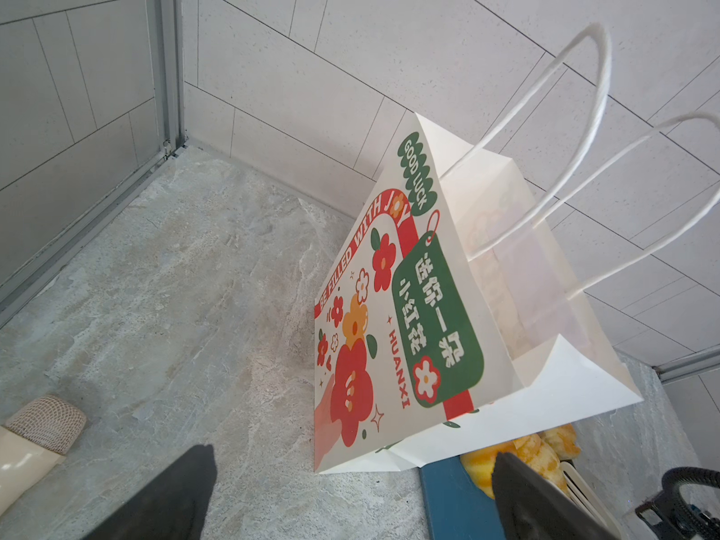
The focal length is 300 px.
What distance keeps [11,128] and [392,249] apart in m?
0.39

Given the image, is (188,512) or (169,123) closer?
(188,512)

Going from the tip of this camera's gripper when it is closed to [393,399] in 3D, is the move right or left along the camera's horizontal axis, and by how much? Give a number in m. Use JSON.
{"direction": "right", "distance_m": 0.025}

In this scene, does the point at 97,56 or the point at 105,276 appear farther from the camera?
the point at 97,56

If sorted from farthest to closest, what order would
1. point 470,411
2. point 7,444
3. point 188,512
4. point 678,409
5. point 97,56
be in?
1. point 678,409
2. point 97,56
3. point 7,444
4. point 470,411
5. point 188,512

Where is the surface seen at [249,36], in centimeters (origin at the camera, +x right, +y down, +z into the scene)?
(-15.4, -30.0, 43.4)

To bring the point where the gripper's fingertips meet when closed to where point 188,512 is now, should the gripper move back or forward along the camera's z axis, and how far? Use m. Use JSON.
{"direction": "back", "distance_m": 0.021}

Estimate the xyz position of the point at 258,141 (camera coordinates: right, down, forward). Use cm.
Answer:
(-17.7, -20.6, 53.4)

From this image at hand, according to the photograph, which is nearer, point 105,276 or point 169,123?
point 105,276

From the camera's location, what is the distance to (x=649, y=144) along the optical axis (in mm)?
449

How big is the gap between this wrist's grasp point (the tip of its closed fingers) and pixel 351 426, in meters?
0.17

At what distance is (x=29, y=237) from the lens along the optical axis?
34.6 centimetres

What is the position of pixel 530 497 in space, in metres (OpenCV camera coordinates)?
(0.043, 0.053, 0.073)

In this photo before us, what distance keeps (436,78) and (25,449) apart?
55.2cm

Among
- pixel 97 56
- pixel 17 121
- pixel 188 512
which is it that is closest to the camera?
pixel 188 512

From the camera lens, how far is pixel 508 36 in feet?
1.29

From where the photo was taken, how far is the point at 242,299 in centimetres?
38.9

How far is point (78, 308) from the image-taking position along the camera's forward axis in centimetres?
30.8

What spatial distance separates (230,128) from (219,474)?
484mm

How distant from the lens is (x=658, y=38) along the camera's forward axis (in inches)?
14.76

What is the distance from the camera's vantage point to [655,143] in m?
0.45

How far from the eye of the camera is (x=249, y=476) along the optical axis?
0.29 meters

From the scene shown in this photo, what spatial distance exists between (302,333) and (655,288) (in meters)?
0.70

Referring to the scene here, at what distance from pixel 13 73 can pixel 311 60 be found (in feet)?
1.03

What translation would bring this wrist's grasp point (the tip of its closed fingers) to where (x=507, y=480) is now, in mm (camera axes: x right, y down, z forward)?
(44, -1, -8)

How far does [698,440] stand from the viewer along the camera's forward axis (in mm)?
665

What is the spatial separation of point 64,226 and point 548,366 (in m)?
0.54
